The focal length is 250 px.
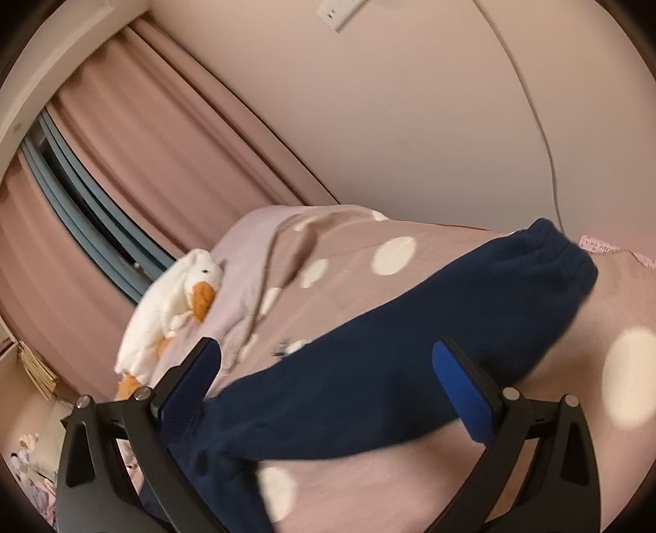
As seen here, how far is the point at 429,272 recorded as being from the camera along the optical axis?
270mm

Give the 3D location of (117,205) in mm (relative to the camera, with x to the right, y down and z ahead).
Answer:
(-1117, -331, 952)

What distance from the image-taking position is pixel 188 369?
83 mm

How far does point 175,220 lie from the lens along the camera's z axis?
1.115 m

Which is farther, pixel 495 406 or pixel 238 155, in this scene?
pixel 238 155

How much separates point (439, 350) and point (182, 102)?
155.1 cm

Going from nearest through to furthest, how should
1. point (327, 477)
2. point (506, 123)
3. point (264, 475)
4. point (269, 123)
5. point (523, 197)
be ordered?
point (327, 477), point (264, 475), point (506, 123), point (523, 197), point (269, 123)

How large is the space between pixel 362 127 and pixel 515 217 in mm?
598

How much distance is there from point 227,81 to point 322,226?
1170 mm

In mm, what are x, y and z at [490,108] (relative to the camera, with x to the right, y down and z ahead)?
(378, -374, 412)

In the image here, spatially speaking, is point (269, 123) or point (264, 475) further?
point (269, 123)

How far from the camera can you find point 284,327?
40.5 centimetres

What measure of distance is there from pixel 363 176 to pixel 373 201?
0.154 meters

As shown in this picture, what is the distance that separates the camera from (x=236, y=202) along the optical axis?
1.242 meters

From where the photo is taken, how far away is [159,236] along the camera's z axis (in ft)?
3.573

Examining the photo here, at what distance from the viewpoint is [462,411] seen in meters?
0.082

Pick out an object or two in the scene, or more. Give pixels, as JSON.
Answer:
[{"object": "garment", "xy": [410, 349]}]

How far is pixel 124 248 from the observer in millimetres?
1027
